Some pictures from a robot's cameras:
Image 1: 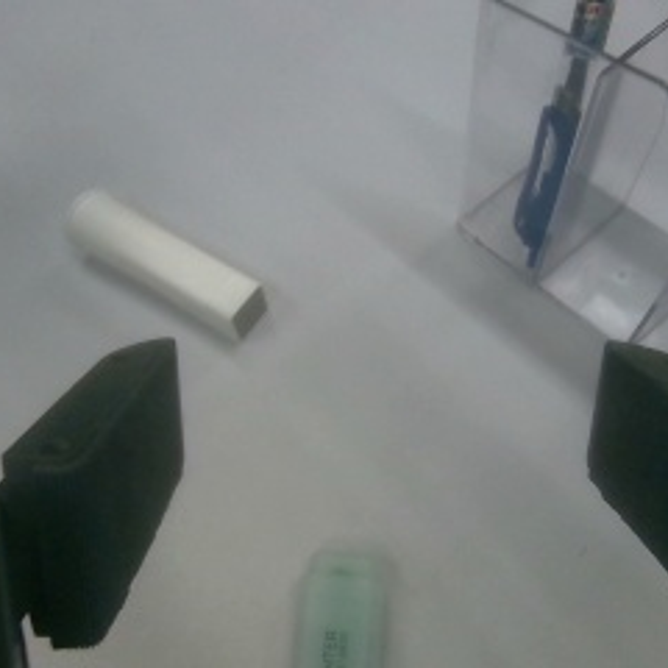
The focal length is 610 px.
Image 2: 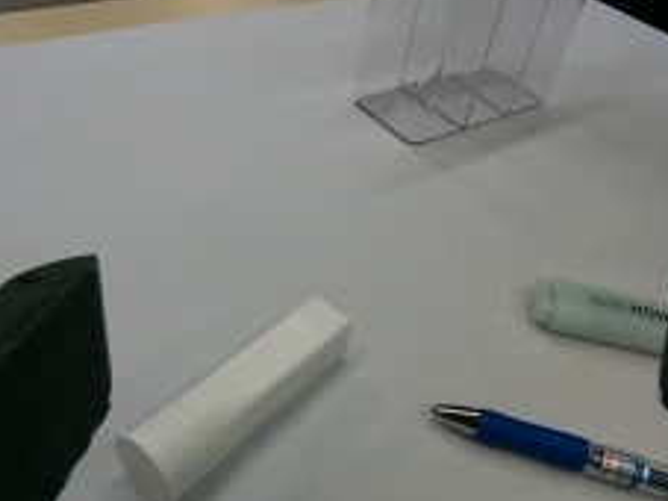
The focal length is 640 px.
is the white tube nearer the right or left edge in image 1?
Left.

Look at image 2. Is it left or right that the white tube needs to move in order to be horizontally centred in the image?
Right.

